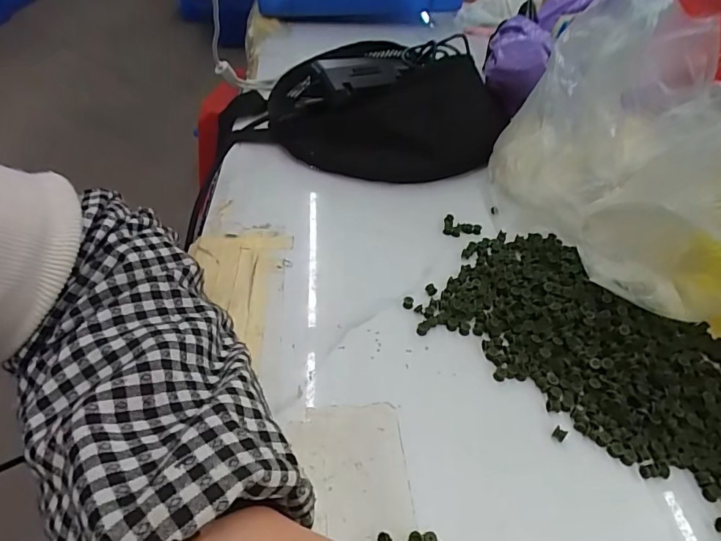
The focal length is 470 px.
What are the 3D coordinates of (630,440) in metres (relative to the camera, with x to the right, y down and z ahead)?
(0.160, 0.100, 0.277)

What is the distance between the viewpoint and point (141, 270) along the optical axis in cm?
24.8

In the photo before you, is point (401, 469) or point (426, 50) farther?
point (426, 50)

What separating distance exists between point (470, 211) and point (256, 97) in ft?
0.90

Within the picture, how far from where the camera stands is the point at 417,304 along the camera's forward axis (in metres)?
0.34

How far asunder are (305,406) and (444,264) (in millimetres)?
161

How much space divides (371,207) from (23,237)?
27.2 centimetres

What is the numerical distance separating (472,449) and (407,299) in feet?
0.37

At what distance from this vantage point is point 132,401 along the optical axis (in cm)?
18.2

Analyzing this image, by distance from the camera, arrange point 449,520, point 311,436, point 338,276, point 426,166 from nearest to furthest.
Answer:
point 449,520 < point 311,436 < point 338,276 < point 426,166

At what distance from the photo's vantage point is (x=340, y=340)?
319 mm

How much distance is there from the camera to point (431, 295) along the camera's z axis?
35.3 cm

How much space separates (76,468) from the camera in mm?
154

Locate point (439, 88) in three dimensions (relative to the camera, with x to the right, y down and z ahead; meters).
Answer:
(0.076, -0.176, 0.452)

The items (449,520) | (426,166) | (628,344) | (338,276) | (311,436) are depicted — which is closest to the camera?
(449,520)

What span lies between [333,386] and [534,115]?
260mm

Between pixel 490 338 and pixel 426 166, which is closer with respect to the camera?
pixel 490 338

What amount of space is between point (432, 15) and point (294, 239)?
59.7cm

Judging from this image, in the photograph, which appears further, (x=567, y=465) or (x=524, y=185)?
(x=524, y=185)

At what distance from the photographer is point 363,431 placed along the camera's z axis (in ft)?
0.90

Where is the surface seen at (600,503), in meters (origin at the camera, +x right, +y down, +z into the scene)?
(0.131, 0.127, 0.255)

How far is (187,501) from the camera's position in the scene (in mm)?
141

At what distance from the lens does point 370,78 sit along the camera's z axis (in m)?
0.44
